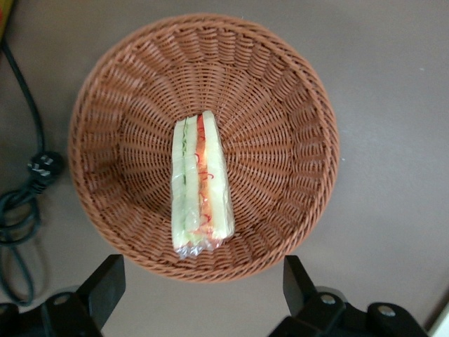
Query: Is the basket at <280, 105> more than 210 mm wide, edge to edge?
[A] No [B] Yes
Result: B
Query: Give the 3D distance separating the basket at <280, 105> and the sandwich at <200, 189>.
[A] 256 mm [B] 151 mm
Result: B
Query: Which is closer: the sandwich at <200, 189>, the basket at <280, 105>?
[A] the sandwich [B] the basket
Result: A
